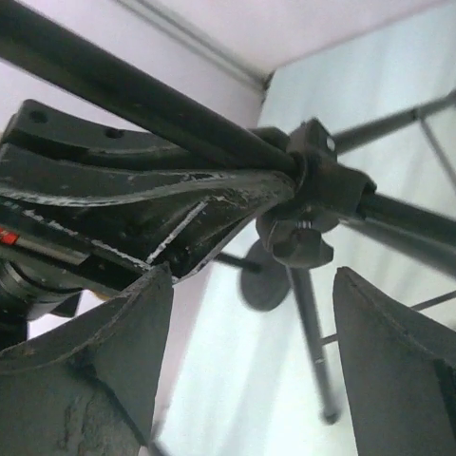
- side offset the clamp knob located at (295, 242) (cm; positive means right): 2.0
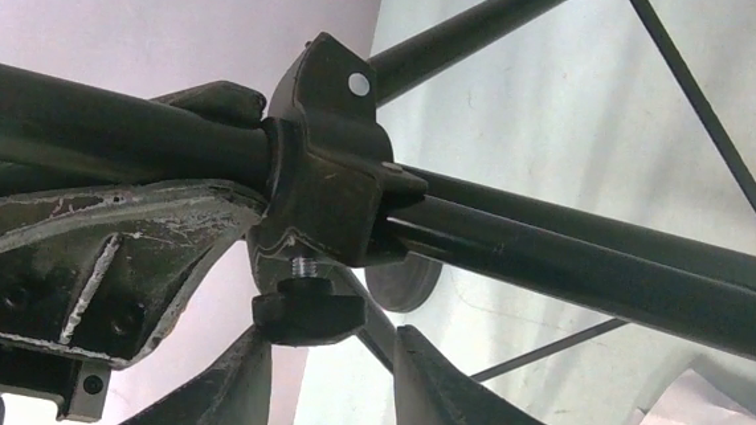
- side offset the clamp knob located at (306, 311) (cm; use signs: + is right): -0.6
